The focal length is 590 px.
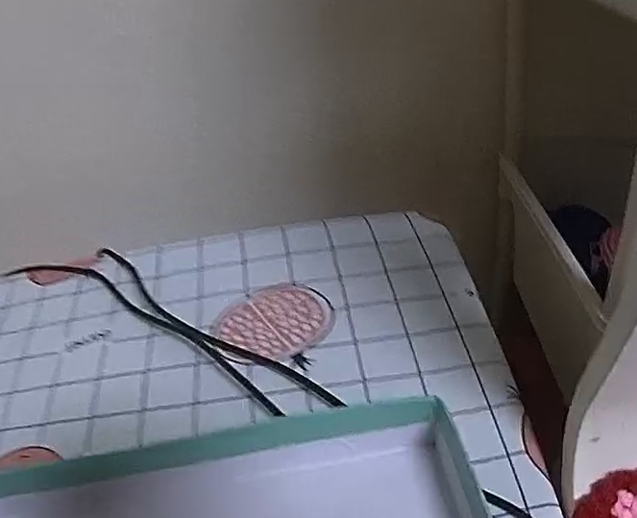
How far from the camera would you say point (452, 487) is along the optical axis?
224 mm

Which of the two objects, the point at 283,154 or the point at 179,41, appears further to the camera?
the point at 283,154

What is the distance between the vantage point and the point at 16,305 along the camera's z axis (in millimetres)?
377

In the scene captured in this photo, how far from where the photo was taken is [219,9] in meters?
0.389

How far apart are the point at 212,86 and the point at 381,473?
0.995ft

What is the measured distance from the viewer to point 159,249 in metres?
0.408

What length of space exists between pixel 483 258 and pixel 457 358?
23.8cm

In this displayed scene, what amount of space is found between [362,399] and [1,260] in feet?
1.208

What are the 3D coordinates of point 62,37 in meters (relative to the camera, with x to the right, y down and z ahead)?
(-0.178, -0.170, 0.383)

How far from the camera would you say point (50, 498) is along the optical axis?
230mm

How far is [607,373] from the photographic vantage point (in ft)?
0.649

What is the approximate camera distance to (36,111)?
411mm

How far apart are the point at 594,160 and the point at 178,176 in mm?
337

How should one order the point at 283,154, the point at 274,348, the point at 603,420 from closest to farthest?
1. the point at 603,420
2. the point at 274,348
3. the point at 283,154

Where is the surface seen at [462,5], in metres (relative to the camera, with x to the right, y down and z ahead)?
(0.106, -0.190, 0.399)

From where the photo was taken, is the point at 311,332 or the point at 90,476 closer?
the point at 90,476

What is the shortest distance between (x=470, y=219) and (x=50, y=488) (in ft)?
1.281

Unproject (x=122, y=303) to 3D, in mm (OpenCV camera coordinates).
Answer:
(-124, 26, 363)

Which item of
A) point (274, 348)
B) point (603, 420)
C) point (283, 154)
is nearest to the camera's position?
point (603, 420)

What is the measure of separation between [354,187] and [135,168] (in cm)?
17.3

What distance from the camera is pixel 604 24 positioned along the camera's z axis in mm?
390

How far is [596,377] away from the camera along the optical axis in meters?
0.208
